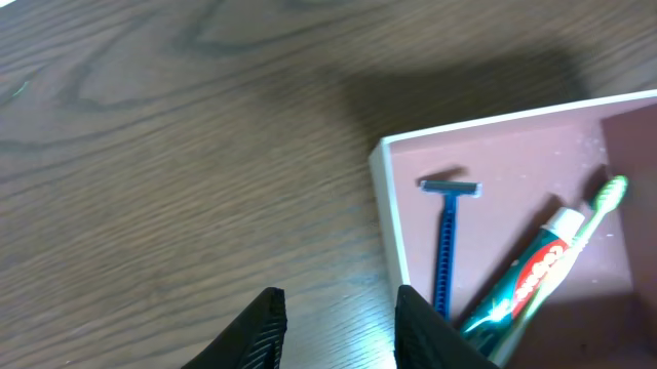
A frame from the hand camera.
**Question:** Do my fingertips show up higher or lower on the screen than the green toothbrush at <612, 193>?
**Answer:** lower

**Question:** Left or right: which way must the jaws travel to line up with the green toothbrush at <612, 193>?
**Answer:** right

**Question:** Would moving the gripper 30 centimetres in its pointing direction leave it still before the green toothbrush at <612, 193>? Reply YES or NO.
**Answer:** NO

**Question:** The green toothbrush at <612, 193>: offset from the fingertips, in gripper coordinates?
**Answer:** 21.3 centimetres right / 4.3 centimetres down / 15.1 centimetres forward

